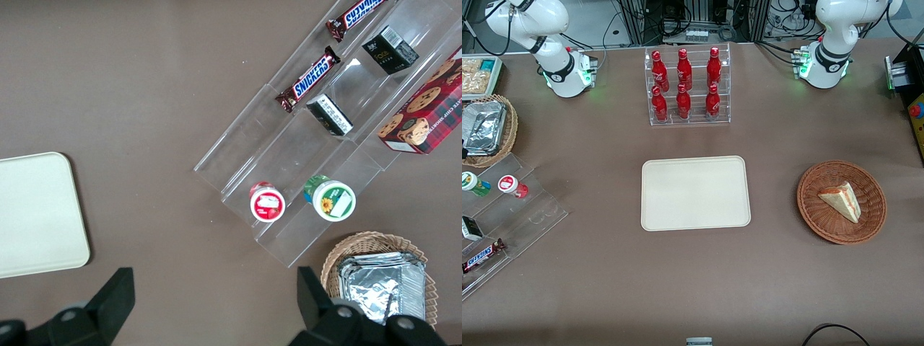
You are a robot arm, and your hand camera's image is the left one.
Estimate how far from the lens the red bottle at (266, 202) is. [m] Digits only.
0.442
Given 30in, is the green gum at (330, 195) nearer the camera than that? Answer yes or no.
yes
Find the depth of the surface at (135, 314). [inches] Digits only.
25.9
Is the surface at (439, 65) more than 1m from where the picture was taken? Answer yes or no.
no
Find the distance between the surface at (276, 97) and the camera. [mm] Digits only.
550
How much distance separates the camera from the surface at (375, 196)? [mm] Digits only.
614
